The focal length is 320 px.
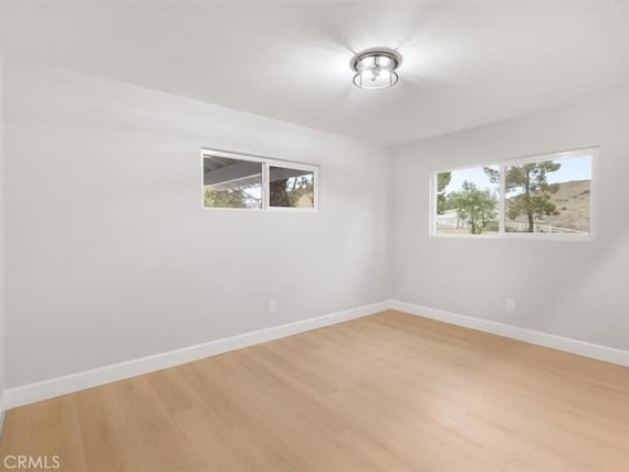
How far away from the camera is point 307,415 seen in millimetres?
2109

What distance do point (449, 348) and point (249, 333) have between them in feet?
6.72

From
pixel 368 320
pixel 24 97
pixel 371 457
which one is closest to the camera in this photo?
pixel 371 457

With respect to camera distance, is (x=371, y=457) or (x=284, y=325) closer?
(x=371, y=457)

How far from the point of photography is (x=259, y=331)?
3.40 m

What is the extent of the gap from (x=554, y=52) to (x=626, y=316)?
2.35 m

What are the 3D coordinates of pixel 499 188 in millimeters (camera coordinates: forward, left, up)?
(3692, -2169, 557)

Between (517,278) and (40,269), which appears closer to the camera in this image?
(40,269)

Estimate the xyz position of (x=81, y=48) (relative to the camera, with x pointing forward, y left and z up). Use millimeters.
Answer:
(2148, 1533, 1237)

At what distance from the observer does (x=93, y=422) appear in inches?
81.2

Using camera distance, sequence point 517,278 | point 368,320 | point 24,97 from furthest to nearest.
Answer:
point 368,320, point 517,278, point 24,97

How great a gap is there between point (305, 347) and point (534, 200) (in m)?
2.92

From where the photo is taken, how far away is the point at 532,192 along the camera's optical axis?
3.44 meters

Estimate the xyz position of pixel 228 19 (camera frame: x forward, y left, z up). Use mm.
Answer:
(1856, 494, 1248)

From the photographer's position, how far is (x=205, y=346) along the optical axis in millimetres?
3039

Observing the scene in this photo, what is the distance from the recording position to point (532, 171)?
3.42 m

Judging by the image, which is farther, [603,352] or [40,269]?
[603,352]

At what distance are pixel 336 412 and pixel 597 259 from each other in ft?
9.12

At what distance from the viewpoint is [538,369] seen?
2711 millimetres

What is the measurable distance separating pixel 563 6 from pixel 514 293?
272 cm

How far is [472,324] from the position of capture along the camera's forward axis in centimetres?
382

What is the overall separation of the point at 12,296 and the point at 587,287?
15.4ft

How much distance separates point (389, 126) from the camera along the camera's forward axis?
147 inches
